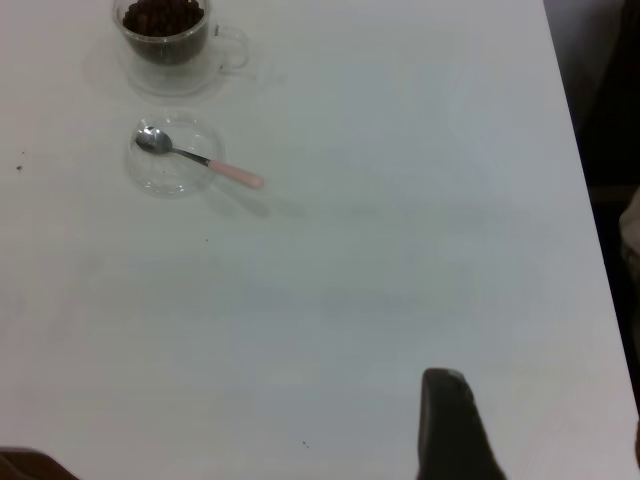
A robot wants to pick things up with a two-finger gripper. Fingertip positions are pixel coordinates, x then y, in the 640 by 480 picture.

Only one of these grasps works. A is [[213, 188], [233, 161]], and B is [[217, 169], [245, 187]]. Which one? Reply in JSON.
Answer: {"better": "A", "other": "too_narrow"}

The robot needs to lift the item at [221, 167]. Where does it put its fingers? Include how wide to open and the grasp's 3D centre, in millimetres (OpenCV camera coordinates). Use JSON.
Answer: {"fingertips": [[222, 191], [240, 166]], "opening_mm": 31, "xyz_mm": [-75, -60, 543]}

